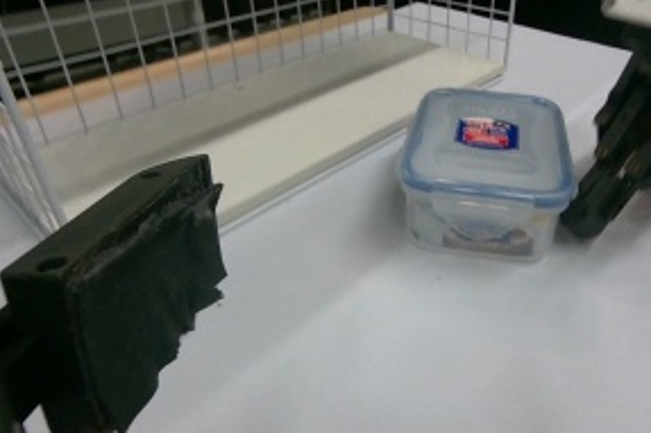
Width across the box at x=488, y=166, please. [mm] 91
